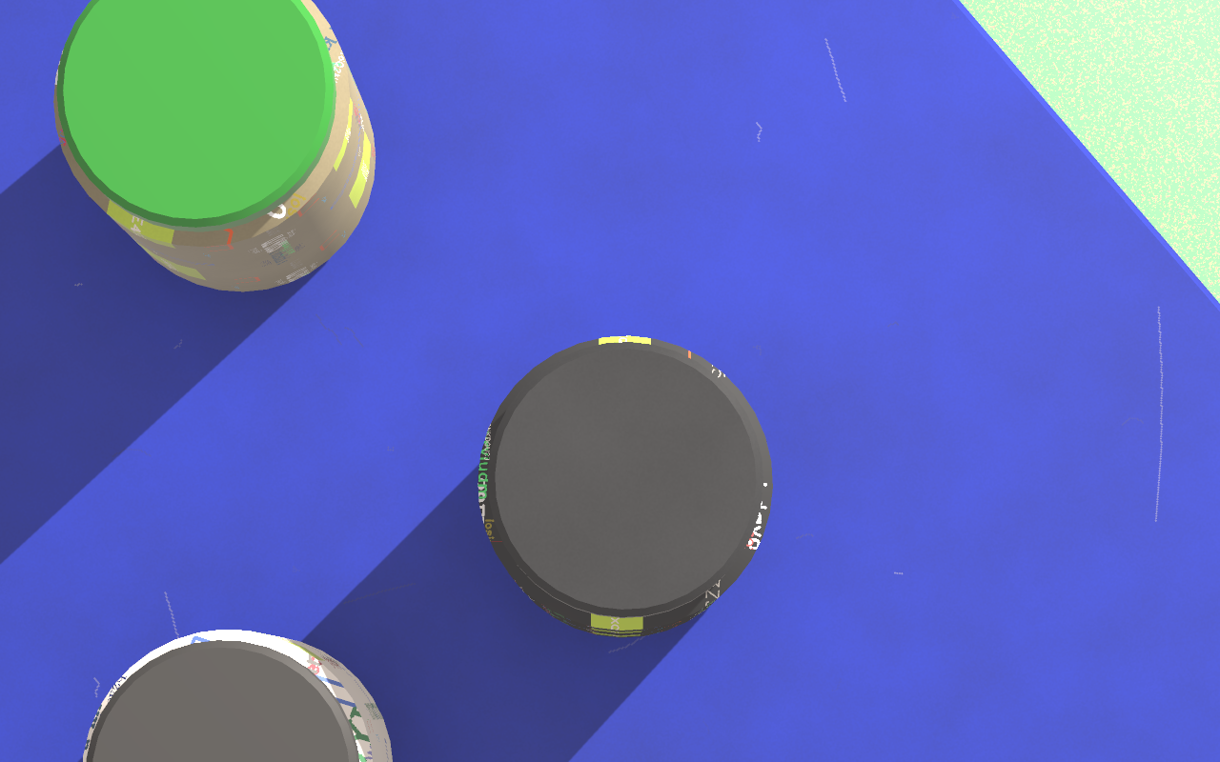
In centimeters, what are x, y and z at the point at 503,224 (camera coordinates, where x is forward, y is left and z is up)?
(125.6, 3.2, 4.7)

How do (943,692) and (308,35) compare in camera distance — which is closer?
(308,35)

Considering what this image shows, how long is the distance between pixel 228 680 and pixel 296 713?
0.81 inches

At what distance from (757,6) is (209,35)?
0.215m

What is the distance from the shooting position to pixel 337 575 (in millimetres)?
1248

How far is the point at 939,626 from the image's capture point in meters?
1.246

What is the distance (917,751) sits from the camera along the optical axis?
1244 millimetres

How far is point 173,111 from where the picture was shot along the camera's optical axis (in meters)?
1.108

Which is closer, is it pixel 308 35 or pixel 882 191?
pixel 308 35

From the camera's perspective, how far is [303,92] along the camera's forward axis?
1.108 meters

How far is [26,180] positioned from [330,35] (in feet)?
0.545

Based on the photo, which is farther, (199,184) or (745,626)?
(745,626)

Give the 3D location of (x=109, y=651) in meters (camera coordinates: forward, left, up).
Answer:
(1.246, 0.149, -0.080)

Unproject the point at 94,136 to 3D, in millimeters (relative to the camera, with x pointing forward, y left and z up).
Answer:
(1107, 136, 65)

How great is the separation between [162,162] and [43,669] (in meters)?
0.206

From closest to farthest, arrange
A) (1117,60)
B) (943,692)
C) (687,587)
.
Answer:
(687,587), (943,692), (1117,60)

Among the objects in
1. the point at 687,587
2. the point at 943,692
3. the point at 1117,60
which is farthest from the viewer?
the point at 1117,60

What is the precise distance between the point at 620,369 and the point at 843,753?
0.194 metres

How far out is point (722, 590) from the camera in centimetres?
111.6

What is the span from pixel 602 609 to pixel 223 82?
0.564 feet

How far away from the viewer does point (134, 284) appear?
1.254 metres

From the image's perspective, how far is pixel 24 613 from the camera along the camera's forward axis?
4.091 feet

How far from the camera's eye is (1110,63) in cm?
217.0
